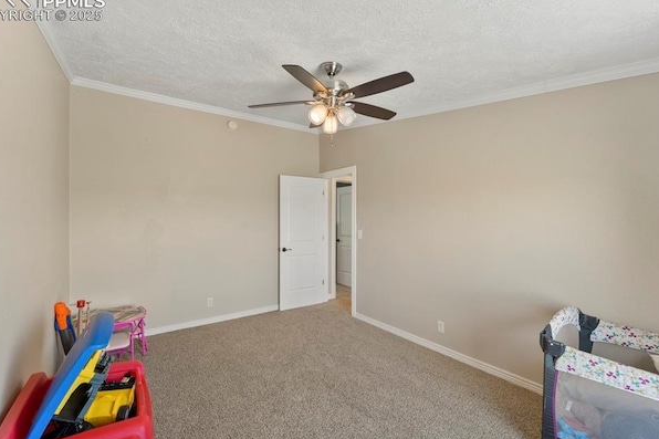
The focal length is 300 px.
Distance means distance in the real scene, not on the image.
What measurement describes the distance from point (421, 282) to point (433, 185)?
111 centimetres

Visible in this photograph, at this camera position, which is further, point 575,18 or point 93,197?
point 93,197

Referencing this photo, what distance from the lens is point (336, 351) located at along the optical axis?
3229 mm

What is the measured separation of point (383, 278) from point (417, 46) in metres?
2.65

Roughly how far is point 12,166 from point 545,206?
354 centimetres

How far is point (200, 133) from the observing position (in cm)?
369

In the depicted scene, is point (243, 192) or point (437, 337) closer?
point (437, 337)

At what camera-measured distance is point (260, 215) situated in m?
4.24

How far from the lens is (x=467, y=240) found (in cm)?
311

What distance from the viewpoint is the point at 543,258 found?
2612mm

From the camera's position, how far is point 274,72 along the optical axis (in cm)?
259

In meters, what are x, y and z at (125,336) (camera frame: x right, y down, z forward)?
(-1.83, 1.05, 2.65)

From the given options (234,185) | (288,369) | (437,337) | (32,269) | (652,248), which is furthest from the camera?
(234,185)

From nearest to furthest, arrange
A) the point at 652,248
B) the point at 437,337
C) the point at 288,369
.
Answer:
the point at 652,248 < the point at 288,369 < the point at 437,337

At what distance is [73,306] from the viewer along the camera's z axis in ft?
9.65

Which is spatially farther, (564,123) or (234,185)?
(234,185)

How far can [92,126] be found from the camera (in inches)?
119

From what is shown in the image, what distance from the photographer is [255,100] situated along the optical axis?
132 inches

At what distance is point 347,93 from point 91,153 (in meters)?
2.72

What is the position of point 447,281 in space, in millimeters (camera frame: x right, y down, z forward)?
(1248, 658, 3265)

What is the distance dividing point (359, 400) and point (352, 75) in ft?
8.79

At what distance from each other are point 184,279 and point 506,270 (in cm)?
350

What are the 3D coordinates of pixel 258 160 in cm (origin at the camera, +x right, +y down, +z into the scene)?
(-100, -82, 419)
